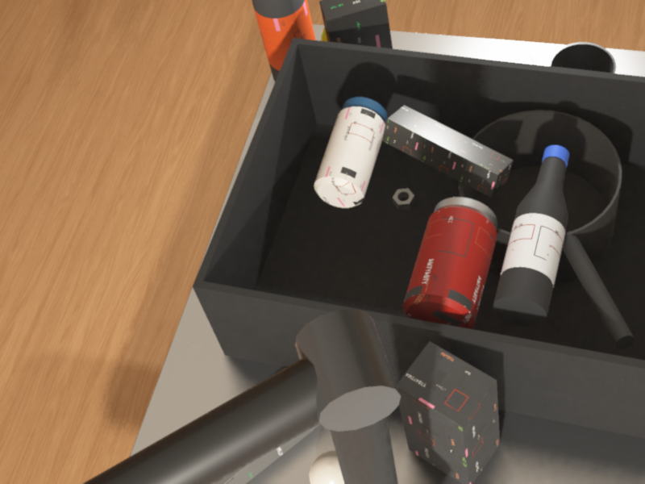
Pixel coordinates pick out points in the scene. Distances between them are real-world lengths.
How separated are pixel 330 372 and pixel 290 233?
0.752 m

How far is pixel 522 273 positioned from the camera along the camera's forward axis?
1.240m

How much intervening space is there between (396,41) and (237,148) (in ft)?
2.946

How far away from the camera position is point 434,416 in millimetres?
1190

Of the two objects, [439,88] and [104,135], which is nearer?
[439,88]

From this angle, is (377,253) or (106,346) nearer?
(377,253)

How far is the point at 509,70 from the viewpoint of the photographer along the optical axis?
1.427 m

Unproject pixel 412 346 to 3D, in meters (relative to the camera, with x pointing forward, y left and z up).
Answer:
(1.275, -0.102, -0.119)

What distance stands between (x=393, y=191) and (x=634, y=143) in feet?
1.076

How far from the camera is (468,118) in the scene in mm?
1529

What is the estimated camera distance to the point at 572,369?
1211 mm

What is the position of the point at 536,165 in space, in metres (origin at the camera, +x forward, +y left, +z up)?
(1.530, -0.293, 0.104)

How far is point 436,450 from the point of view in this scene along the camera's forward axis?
127.1 centimetres

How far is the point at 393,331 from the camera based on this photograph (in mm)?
1259

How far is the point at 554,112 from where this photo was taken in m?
1.437

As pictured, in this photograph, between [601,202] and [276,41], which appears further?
[276,41]

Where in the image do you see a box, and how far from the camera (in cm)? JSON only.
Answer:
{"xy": [450, 413], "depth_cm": 117.1}

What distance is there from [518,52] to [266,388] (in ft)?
3.253
